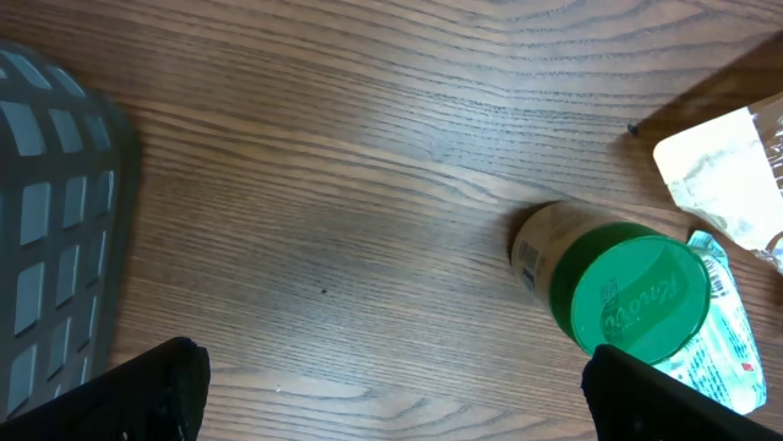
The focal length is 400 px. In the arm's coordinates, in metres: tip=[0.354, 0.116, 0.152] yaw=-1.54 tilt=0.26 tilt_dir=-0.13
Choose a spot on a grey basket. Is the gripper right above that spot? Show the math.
Grey basket: pixel (50, 221)
Where the gripper would land: (380, 225)
Gap right in the image ≈ -0.129 m
Gap up in the image ≈ 0.020 m
Image right, in the arm's axes = (cos(yaw), sin(yaw)) = (cos(-1.54), sin(-1.54)) = (0.031, -1.000)
Image up, in the arm's axes = (-sin(yaw), cos(yaw)) = (1.000, 0.031)
Move = gap right * image right + gap up * image up = -0.129 * (0.031, -1.000) + 0.020 * (1.000, 0.031) = (0.016, 0.130) m
Goal = tip + move = (0.354, 0.116) + (0.016, 0.130) = (0.370, 0.246) m
Distance to move = sqrt(0.016^2 + 0.130^2) = 0.131 m
Lined up (within 0.02 m)? 0.131 >= 0.02, so no
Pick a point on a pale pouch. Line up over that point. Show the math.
Pale pouch: pixel (722, 184)
Where the gripper would land: (380, 225)
Gap right in the image ≈ 0.185 m
Gap up in the image ≈ 0.031 m
Image right, in the arm's axes = (cos(yaw), sin(yaw)) = (cos(-1.54), sin(-1.54)) = (0.031, -1.000)
Image up, in the arm's axes = (-sin(yaw), cos(yaw)) = (1.000, 0.031)
Move = gap right * image right + gap up * image up = 0.185 * (0.031, -1.000) + 0.031 * (1.000, 0.031) = (0.037, -0.184) m
Goal = tip + move = (0.354, 0.116) + (0.037, -0.184) = (0.391, -0.068) m
Distance to move = sqrt(0.037^2 + (-0.184)^2) = 0.188 m
Lined up to begin with (within 0.02 m)? 0.188 >= 0.02, so no
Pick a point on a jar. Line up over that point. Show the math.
Jar: pixel (630, 294)
Where the gripper would land: (380, 225)
Gap right in the image ≈ 0.112 m
Gap up in the image ≈ -0.014 m
Image right, in the arm's axes = (cos(yaw), sin(yaw)) = (cos(-1.54), sin(-1.54)) = (0.031, -1.000)
Image up, in the arm's axes = (-sin(yaw), cos(yaw)) = (1.000, 0.031)
Move = gap right * image right + gap up * image up = 0.112 * (0.031, -1.000) + (-0.014) * (1.000, 0.031) = (-0.011, -0.112) m
Goal = tip + move = (0.354, 0.116) + (-0.011, -0.112) = (0.343, 0.004) m
Distance to move = sqrt((-0.011)^2 + (-0.112)^2) = 0.113 m
Lined up to begin with (within 0.02 m)? 0.113 >= 0.02, so no
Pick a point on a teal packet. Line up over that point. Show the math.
Teal packet: pixel (722, 349)
Where the gripper would land: (380, 225)
Gap right in the image ≈ 0.215 m
Gap up in the image ≈ -0.074 m
Image right, in the arm's axes = (cos(yaw), sin(yaw)) = (cos(-1.54), sin(-1.54)) = (0.031, -1.000)
Image up, in the arm's axes = (-sin(yaw), cos(yaw)) = (1.000, 0.031)
Move = gap right * image right + gap up * image up = 0.215 * (0.031, -1.000) + (-0.074) * (1.000, 0.031) = (-0.067, -0.217) m
Goal = tip + move = (0.354, 0.116) + (-0.067, -0.217) = (0.287, -0.101) m
Distance to move = sqrt((-0.067)^2 + (-0.217)^2) = 0.227 m
Lined up to begin with (within 0.02 m)? 0.227 >= 0.02, so no
